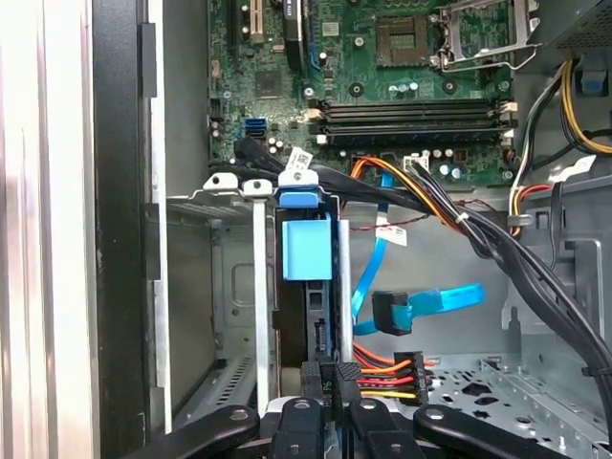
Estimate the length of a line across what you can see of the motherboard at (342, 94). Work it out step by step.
Actual span ≈ 24.3 cm
Edge pixels: (210, 94), (512, 94)
Apparent span = 512 - 210 = 302 px
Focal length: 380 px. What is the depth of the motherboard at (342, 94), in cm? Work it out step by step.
Depth = focal length * actual span / apparent span = 380 * 24.3 / 302 = 30.6 cm
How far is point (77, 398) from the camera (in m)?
0.33
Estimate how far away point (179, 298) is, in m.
0.23
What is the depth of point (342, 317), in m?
0.17
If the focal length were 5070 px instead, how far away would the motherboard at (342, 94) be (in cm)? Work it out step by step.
Depth = focal length * actual span / apparent span = 5070 * 24.3 / 302 = 408.0 cm
